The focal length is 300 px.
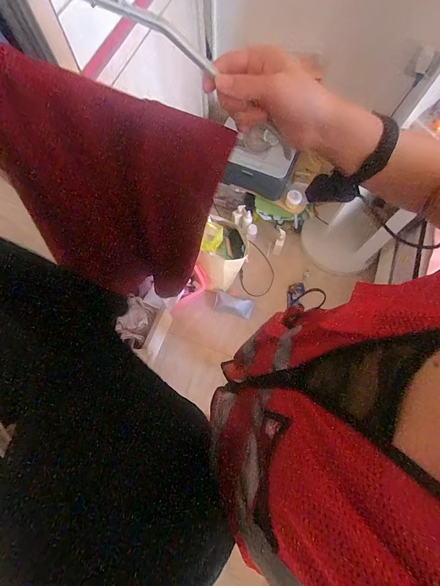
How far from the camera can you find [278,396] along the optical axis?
0.337 meters

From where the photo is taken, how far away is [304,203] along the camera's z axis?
53.56 inches

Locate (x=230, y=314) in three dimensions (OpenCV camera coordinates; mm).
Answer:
(52, 105, 1485)

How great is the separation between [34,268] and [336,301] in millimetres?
1352

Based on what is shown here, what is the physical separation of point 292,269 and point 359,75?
32.76 inches

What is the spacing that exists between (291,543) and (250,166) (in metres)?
1.283

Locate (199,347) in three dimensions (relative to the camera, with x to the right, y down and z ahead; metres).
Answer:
(-0.098, 0.261, 1.445)

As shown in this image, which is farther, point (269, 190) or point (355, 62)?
point (269, 190)

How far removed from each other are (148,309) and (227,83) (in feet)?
2.842

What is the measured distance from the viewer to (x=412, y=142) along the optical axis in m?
0.865

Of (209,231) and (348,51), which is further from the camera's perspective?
(209,231)

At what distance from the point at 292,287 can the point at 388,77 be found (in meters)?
0.896

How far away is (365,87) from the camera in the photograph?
1160 mm

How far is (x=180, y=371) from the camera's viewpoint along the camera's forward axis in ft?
4.649

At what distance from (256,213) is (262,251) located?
0.649ft

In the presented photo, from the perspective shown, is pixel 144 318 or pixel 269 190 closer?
pixel 144 318

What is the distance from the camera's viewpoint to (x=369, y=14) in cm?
89.0

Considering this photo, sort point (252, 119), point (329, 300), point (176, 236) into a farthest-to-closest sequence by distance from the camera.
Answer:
point (329, 300), point (176, 236), point (252, 119)

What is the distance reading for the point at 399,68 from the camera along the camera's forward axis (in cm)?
106.7

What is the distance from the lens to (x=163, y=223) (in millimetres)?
631

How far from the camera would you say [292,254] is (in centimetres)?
157.3

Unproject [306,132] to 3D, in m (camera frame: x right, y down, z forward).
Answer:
(0.088, -0.162, 0.307)

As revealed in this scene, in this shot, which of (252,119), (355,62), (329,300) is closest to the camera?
(252,119)
